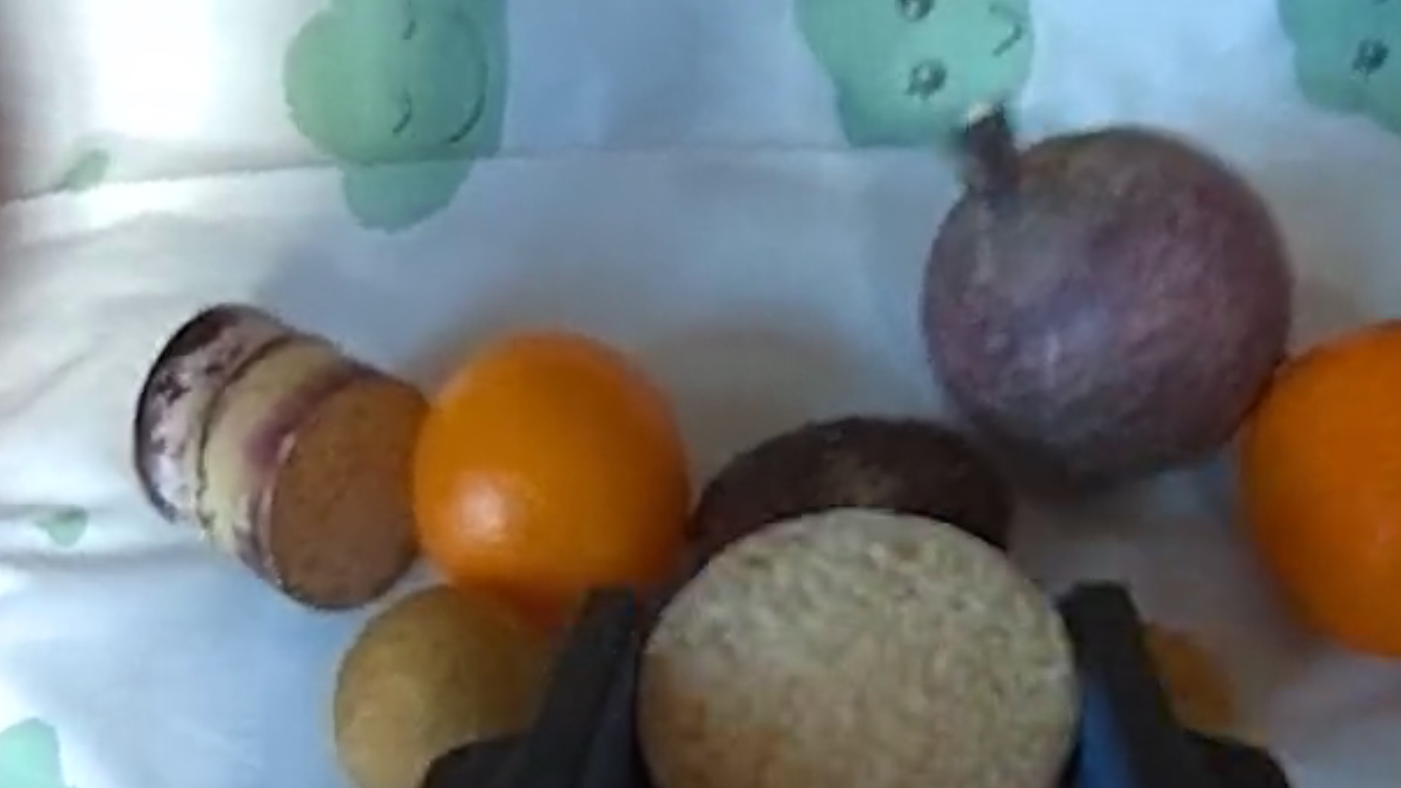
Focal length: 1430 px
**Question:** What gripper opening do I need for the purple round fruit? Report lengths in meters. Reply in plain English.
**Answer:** The real width of the purple round fruit is roughly 0.048 metres.

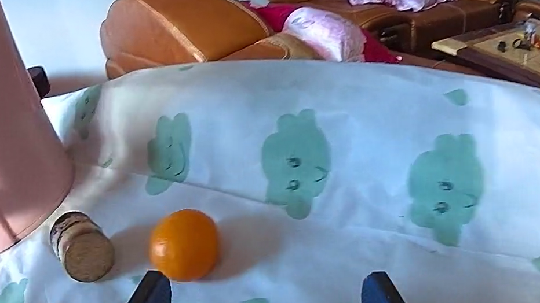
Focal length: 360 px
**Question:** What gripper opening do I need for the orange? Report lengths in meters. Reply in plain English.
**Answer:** The real width of the orange is roughly 0.035 metres.

